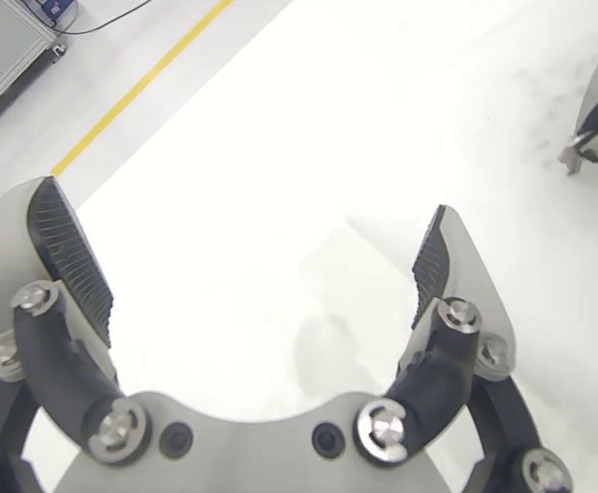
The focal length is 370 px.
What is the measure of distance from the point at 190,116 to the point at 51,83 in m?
2.657

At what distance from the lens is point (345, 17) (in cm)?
35.3

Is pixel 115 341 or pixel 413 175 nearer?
pixel 413 175

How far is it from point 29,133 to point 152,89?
108.8cm

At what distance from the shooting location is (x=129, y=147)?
1612 millimetres

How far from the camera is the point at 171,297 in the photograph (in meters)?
0.323

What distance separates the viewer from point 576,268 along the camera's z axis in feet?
0.723

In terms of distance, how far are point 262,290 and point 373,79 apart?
20.9 cm

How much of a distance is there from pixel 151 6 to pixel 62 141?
107.7 centimetres

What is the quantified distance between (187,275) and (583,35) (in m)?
0.366

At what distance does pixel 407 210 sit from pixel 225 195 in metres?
0.164

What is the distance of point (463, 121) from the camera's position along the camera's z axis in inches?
10.70

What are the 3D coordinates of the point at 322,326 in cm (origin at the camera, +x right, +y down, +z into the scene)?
(1.6, 5.5, 26.6)

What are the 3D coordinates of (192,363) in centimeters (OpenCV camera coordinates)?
(-8.4, 9.3, 29.4)

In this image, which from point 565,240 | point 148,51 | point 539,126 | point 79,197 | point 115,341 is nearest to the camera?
point 565,240

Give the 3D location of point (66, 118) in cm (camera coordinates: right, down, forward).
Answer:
(-141.0, -76.1, 195.9)

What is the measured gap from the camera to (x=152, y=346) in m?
0.313

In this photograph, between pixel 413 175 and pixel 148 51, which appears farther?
pixel 148 51

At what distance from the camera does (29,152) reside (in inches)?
78.79

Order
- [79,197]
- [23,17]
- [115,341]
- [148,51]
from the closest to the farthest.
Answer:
1. [115,341]
2. [79,197]
3. [148,51]
4. [23,17]

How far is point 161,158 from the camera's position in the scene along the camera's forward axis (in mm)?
391

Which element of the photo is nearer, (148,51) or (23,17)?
(148,51)

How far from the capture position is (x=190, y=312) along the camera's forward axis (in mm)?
310
